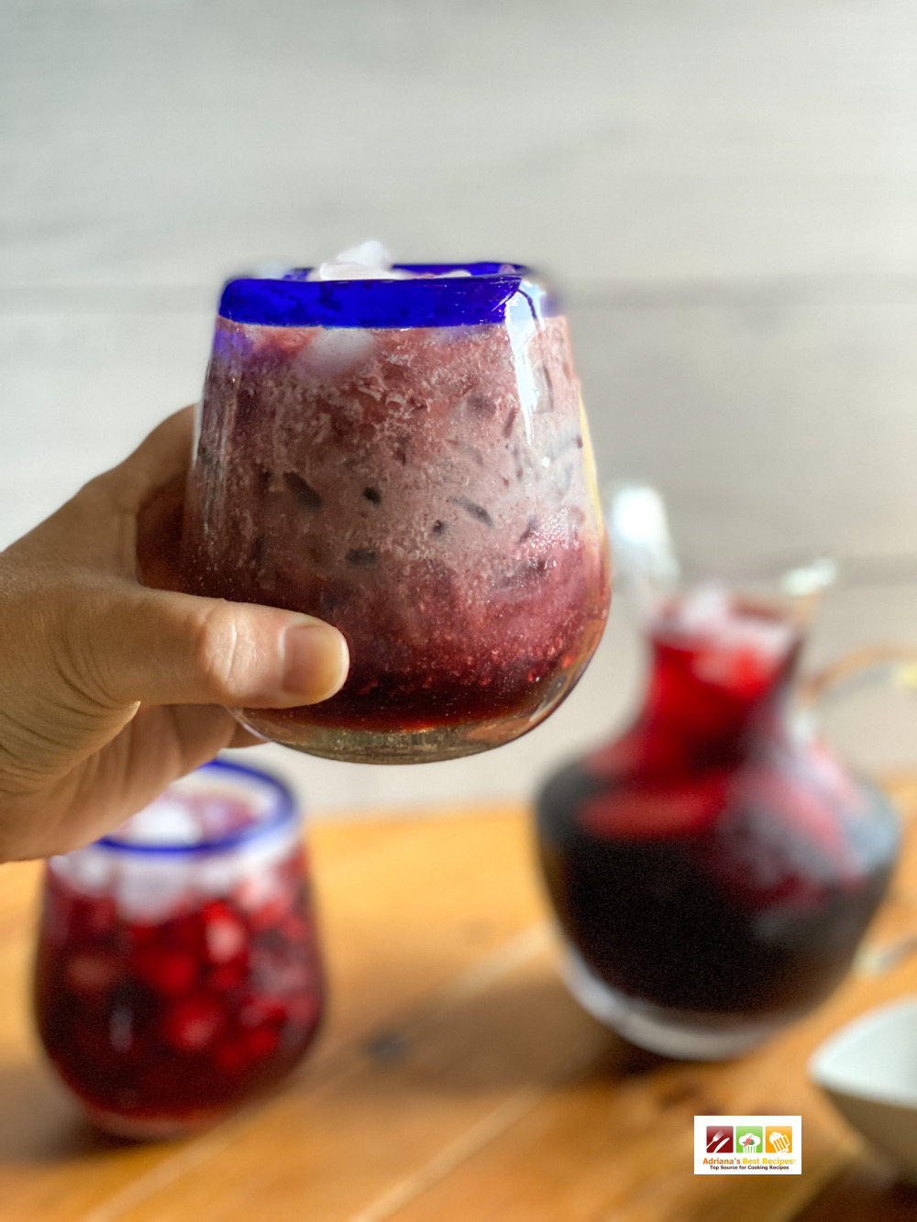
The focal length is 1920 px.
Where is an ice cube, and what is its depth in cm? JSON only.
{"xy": [359, 264], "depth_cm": 46.9}
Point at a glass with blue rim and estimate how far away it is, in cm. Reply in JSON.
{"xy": [403, 501], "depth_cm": 44.5}
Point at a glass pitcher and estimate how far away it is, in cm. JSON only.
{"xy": [710, 826], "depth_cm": 69.4}
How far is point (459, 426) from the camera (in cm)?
44.9
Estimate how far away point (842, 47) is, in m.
0.964
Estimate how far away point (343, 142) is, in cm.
91.8
